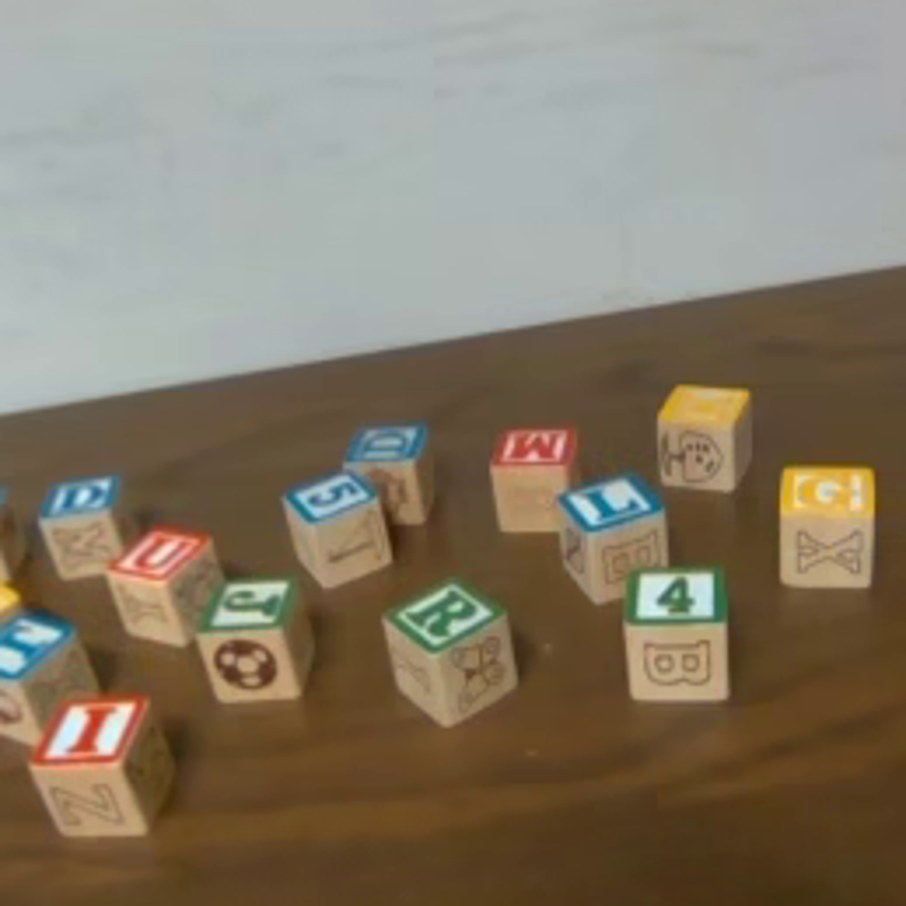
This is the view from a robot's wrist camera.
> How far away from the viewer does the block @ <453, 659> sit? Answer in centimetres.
34.8cm.
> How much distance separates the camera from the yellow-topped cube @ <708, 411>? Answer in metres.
0.446m.
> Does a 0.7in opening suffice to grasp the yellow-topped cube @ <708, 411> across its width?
No.
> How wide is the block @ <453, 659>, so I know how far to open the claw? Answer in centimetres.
4.2cm.
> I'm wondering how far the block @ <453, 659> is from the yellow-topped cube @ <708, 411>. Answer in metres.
0.166m.
